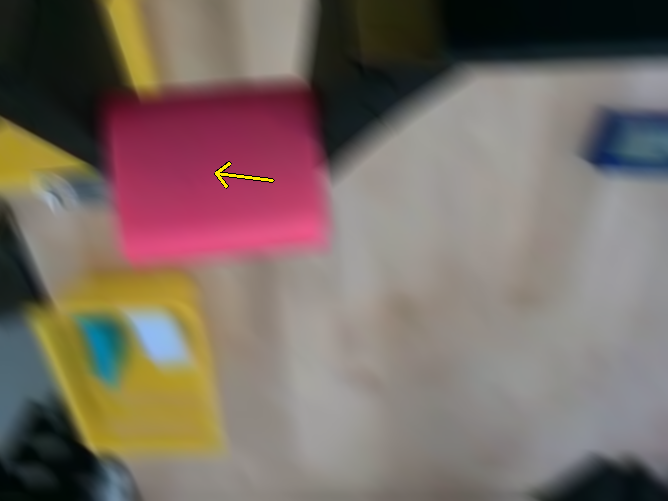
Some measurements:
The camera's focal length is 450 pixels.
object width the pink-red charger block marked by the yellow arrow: 39 millimeters
